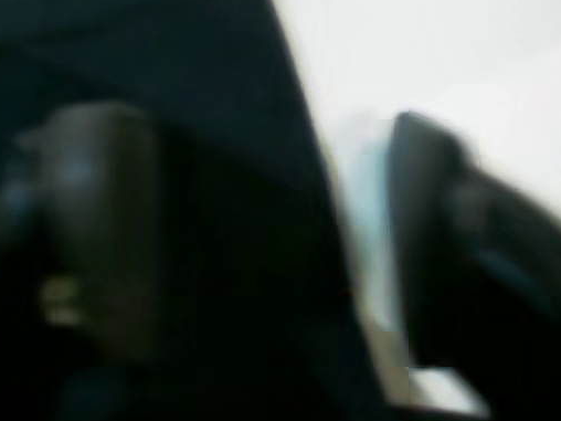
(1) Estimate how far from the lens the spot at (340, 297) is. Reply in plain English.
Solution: Measured from the camera, the spot at (340, 297) is 10.3 cm away.
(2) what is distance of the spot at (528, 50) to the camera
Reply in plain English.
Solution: The distance from the camera to the spot at (528, 50) is 11.5 cm.
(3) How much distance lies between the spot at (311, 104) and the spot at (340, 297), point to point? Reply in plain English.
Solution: Taking depth into account, the spot at (311, 104) and the spot at (340, 297) are 3.4 cm apart.
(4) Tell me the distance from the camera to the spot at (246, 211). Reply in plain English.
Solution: Measured from the camera, the spot at (246, 211) is 10.2 cm away.
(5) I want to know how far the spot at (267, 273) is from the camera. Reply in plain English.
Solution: Looking through the camera, the spot at (267, 273) is about 10.3 cm away.
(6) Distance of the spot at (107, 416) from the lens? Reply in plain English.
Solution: The spot at (107, 416) lies at roughly 10.3 cm from the camera.
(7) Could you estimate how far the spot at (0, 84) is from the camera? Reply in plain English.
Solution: The distance between the camera and the spot at (0, 84) comes out to 10.1 cm.
